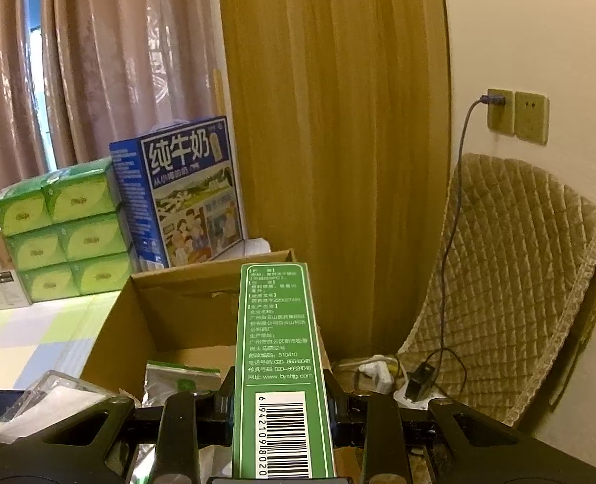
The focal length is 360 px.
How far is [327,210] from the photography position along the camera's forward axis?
2.667 feet

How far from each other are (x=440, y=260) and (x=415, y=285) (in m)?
0.19

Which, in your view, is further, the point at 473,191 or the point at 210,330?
the point at 473,191

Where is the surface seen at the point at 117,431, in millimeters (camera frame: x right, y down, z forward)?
(-39, 40, 65)

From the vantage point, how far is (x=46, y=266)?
1.948ft

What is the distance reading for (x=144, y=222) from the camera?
597 millimetres

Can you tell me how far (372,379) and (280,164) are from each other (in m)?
0.52

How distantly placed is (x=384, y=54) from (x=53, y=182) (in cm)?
69.3

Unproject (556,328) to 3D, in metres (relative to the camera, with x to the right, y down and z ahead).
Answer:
(0.398, 0.117, 0.452)

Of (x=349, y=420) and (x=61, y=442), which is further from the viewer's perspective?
(x=349, y=420)

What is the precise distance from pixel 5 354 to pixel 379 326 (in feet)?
2.96

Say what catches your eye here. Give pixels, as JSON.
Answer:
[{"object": "charger cable", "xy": [444, 275]}]

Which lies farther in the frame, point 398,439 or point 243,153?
point 243,153

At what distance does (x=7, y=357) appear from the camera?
465 millimetres

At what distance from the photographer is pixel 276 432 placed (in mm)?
88

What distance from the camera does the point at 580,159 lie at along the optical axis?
449 millimetres

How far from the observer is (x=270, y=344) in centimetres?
11.7

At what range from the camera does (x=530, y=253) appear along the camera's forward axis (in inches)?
20.74
